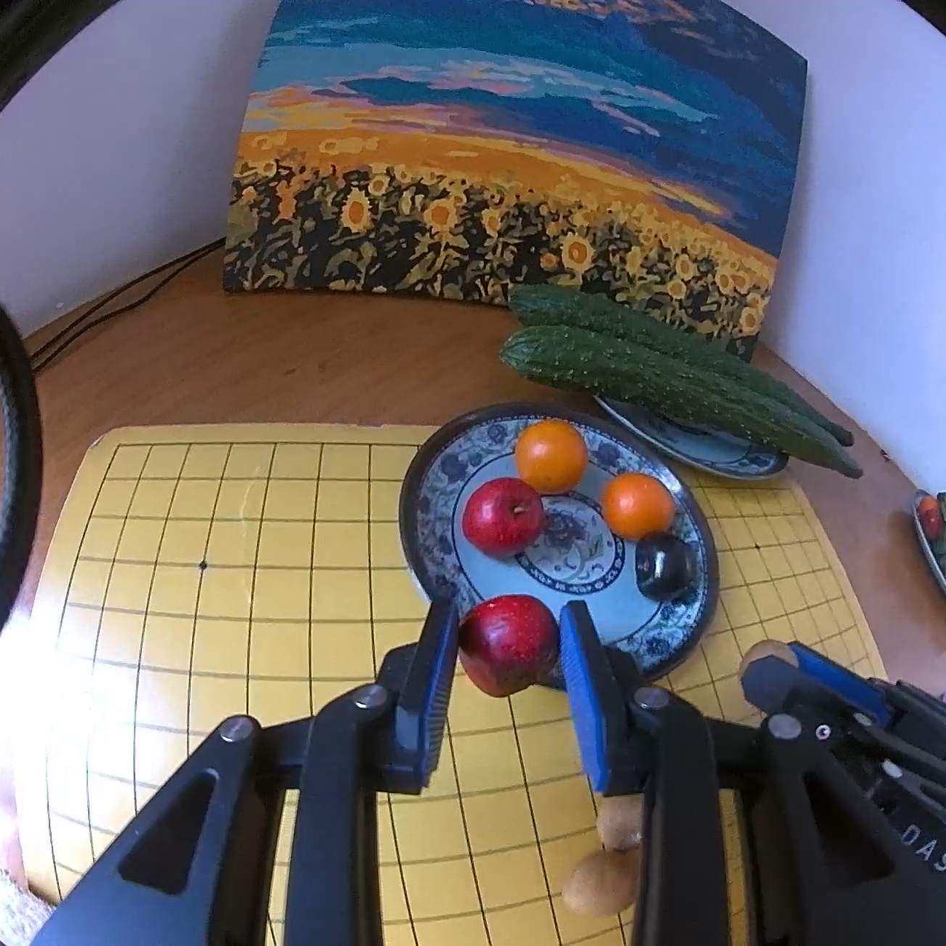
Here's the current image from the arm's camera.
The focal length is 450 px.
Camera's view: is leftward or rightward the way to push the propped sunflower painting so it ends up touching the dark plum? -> rightward
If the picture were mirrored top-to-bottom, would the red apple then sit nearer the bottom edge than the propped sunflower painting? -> no
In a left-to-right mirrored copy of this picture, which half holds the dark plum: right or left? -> left
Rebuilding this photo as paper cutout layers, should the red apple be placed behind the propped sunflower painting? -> no
